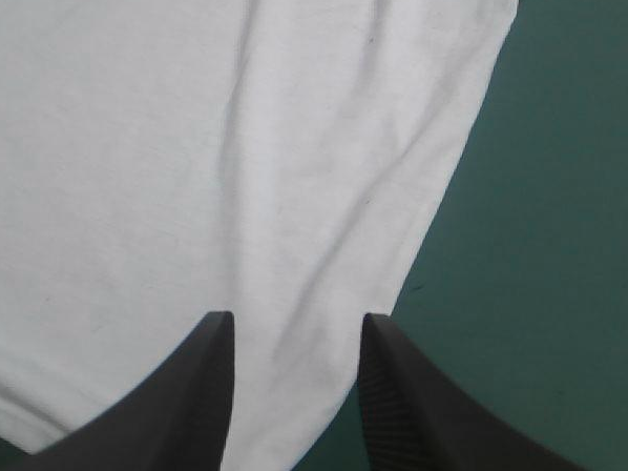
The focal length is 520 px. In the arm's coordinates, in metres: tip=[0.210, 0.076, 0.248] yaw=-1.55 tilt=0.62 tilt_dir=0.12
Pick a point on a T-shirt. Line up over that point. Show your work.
T-shirt: pixel (167, 143)
Going straight down, the gripper lands at: (312, 348)
Error right in the image ~ -0.090 m
Error up in the image ~ 0.121 m
Image right, in the arm's axes = (cos(yaw), sin(yaw)) = (cos(-1.55), sin(-1.55)) = (0.021, -1.000)
Image up, in the arm's axes = (-sin(yaw), cos(yaw)) = (1.000, 0.021)
Move = error right * image right + error up * image up = -0.090 * (0.021, -1.000) + 0.121 * (1.000, 0.021) = (0.119, 0.093) m
Goal = tip + move = (0.210, 0.076) + (0.119, 0.093) = (0.329, 0.169) m
Length of the move = sqrt(0.119**2 + 0.093**2) = 0.151 m
Lined up already (within 0.02 m)? 0.151 >= 0.02, so no
